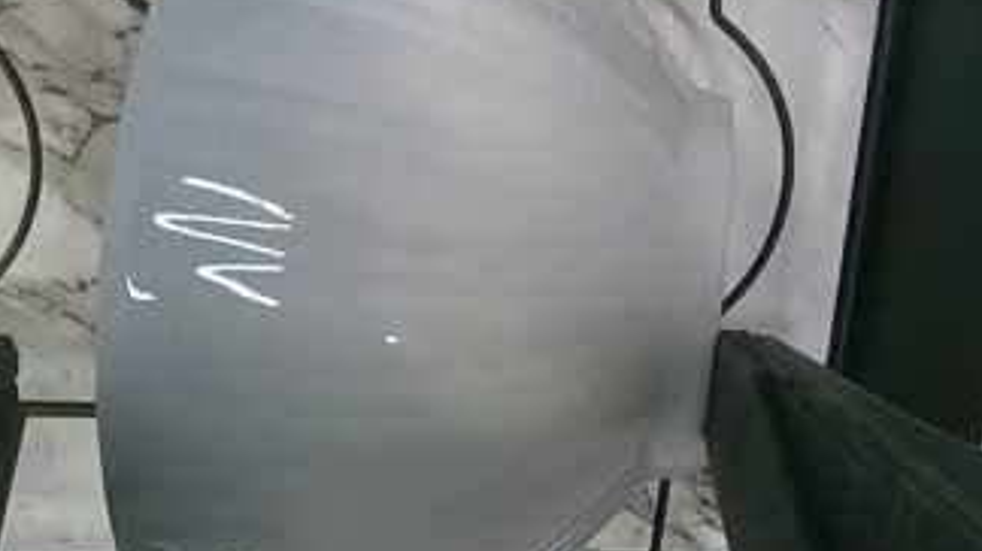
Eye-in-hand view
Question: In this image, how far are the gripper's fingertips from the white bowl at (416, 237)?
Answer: ~0.024 m

